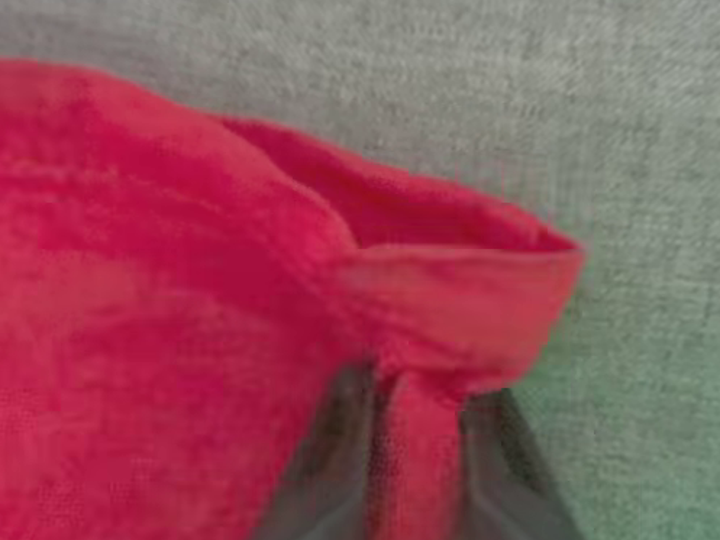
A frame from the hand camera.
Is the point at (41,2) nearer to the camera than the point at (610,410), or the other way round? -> The point at (610,410).
